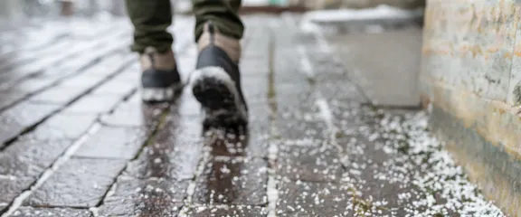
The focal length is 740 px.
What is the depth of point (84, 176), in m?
1.360
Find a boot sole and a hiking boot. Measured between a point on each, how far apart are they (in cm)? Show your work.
Boot sole: at (218, 97), depth ≈ 152.1 cm
Hiking boot: at (219, 80), depth ≈ 148.4 cm
Offset across the image ≈ 3.4 cm
Depth offset = 152.1 - 148.4 = 3.7 cm
Straight-line distance = sqrt(offset across the image^2 + depth offset^2) = sqrt(3.4^2 + 3.7^2) = 5.0 cm
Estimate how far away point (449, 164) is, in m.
1.433
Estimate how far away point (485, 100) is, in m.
1.303
